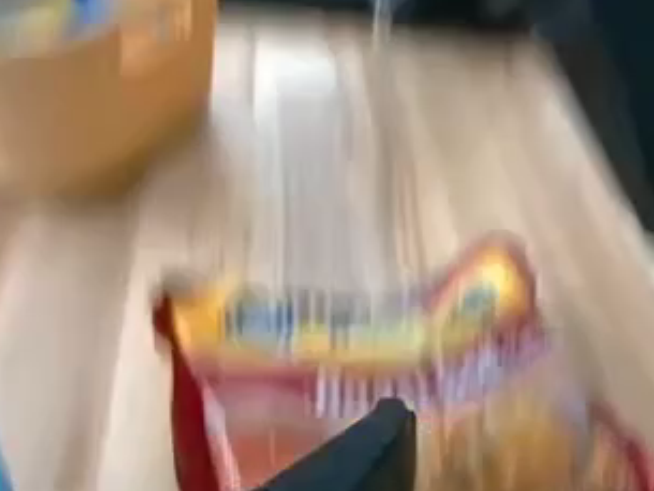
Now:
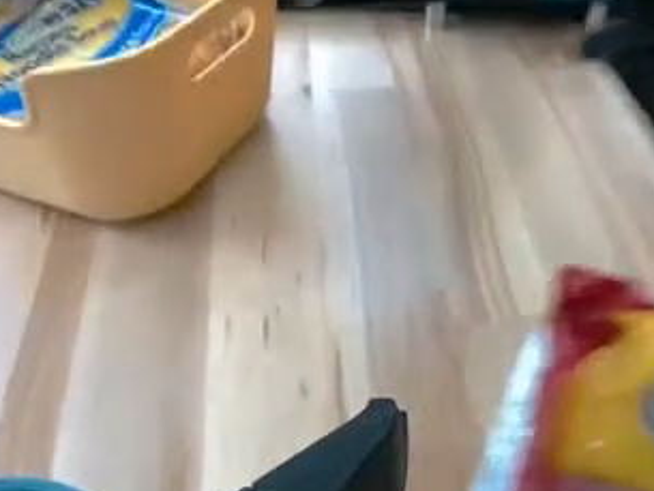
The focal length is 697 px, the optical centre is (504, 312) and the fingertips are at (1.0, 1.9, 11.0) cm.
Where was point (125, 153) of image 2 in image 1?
[53, 131]
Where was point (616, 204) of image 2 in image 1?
[541, 204]
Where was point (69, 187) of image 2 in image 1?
out of view
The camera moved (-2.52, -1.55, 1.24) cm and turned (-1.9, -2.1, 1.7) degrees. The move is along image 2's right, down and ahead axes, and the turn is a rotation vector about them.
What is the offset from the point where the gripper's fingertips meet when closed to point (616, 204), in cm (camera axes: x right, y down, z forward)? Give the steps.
Same point in image 1: (541, 204)
Lens distortion: small
Corrected for the turn = (541, 204) rotated by (1.9, 2.1, -1.7) degrees = (563, 178)
Shift in x = 563 - 616 = -53 px
Pixels from centre = 563 - 504 = 59 px
Depth = (focal length * move right - pixels from centre * move ahead) / shift = (697 * (-2.52) - 59 * 1.24) / (-53) = (-1756.44 - 73.16) / (-53) = -1829.6 / (-53) = 34.5 cm
Right of the camera = (x - centre x) * depth / focal length = (616 - 504) * 34.5 / 697 = 5.5 cm
Down from the camera = (y - centre y) * depth / focal length = (204 - 312) * 34.5 / 697 = -5.3 cm
Offset = (right, down, depth) - fingertips = (5.5, -5.3, 34.5) - (1.0, 1.9, 11.0) = (4.5, -7.2, 23.5) cm
Is that point where the fingertips would close? no
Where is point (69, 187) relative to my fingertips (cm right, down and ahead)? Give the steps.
Same point in image 1: out of view, so can't triangulate
Estimated depth: about 26.3 cm
Right of the camera: about -16.6 cm
Down from the camera: about -4.8 cm
Offset = (right, down, depth) - fingertips = (-16.6, -4.8, 26.3) - (1.0, 1.9, 11.0) = (-17.6, -6.7, 15.3) cm
Is that point where the fingertips would close? no
